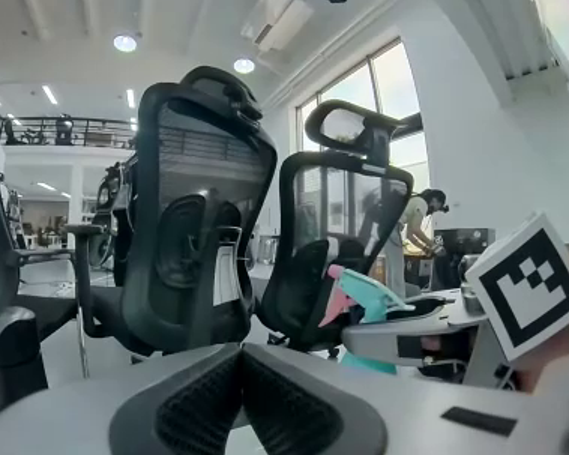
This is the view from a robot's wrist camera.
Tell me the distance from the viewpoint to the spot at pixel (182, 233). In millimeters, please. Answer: About 543 mm
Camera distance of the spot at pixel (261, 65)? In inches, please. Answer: About 190.3 in
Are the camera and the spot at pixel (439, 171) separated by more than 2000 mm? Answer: Yes
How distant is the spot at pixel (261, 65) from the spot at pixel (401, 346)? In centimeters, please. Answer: About 618.8 cm
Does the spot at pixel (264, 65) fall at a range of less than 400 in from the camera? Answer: Yes
